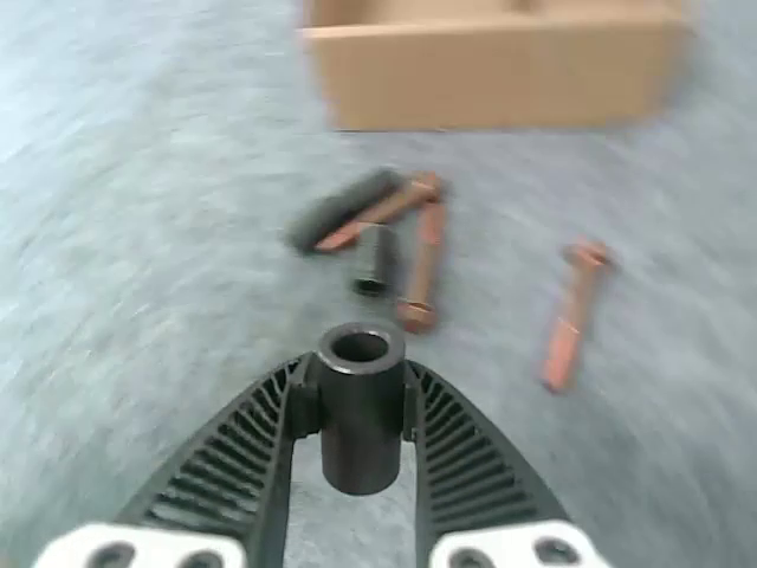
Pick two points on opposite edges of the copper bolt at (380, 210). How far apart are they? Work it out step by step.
Physical span ≈ 7.4 cm
Edge pixels: (317, 245), (439, 179)
Span in the image = √((439 − 317)² + (245 − 179)²) = 139 px
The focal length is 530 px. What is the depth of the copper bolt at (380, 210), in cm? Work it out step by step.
Depth = focal length × physical span ÷ span in the image = 530 × 7.4 ÷ 139 = 28.2 cm
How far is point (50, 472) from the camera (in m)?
0.247
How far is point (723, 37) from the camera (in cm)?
33.2
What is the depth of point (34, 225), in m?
0.330
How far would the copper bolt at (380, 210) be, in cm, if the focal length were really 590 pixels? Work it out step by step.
Depth = focal length × physical span ÷ span in the image = 590 × 7.4 ÷ 139 = 31.4 cm
